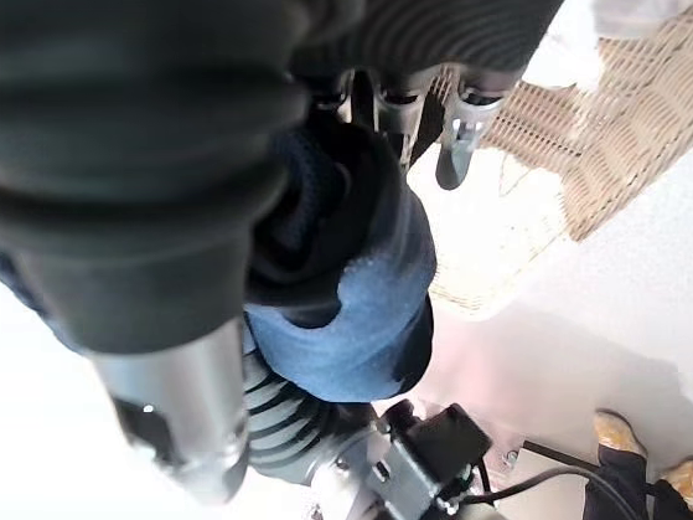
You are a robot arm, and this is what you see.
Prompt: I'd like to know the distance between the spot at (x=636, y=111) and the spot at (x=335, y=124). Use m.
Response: About 0.420 m

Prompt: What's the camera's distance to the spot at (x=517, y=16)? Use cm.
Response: About 7.7 cm

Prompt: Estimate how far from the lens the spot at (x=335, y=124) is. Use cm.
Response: About 11.2 cm

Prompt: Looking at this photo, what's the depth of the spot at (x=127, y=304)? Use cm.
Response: About 6.1 cm

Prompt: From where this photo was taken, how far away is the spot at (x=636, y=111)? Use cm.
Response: About 40.0 cm

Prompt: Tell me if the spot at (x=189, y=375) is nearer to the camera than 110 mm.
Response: Yep

